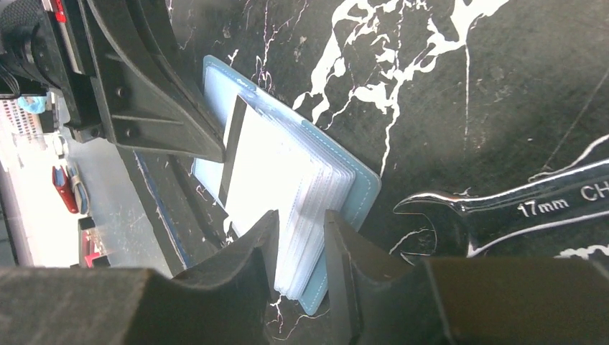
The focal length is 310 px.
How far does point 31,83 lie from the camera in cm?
26.4

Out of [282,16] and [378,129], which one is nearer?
[378,129]

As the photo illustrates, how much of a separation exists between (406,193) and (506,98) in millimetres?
53

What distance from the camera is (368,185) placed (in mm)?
141

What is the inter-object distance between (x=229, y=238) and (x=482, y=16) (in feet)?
0.744

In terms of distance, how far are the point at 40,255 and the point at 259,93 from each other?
7.805 ft

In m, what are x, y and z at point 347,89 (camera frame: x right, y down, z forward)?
(0.020, -0.041, 0.147)

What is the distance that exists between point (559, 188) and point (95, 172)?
2.321ft

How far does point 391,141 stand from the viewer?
136 mm

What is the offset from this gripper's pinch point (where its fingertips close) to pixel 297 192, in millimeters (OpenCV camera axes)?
(4, -9, 9)

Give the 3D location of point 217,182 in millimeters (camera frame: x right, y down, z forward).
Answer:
(-65, 5, 234)

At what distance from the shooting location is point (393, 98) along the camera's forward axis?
0.432ft

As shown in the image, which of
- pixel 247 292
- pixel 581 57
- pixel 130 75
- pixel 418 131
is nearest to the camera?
pixel 247 292

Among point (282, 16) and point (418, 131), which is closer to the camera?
point (418, 131)

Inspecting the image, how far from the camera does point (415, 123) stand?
127 mm

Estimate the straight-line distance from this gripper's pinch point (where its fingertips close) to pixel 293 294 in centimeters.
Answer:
6.4

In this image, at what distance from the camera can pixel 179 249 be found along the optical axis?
1.148ft

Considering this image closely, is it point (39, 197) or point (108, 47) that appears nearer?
point (108, 47)

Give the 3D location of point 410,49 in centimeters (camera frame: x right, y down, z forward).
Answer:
(4.2, -5.0, 12.3)

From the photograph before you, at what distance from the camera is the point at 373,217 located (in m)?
0.152

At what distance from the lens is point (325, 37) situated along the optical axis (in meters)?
0.151

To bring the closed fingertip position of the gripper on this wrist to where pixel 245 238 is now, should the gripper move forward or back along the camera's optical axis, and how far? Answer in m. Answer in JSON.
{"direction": "back", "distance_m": 0.045}

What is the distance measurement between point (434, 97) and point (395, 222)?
57 mm

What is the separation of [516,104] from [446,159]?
0.098ft

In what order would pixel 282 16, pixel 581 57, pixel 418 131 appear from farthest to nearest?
pixel 282 16 → pixel 418 131 → pixel 581 57

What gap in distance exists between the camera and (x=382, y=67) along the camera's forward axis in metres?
0.133

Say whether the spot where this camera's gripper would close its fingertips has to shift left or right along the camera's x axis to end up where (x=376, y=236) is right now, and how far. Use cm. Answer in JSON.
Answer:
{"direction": "right", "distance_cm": 4.3}
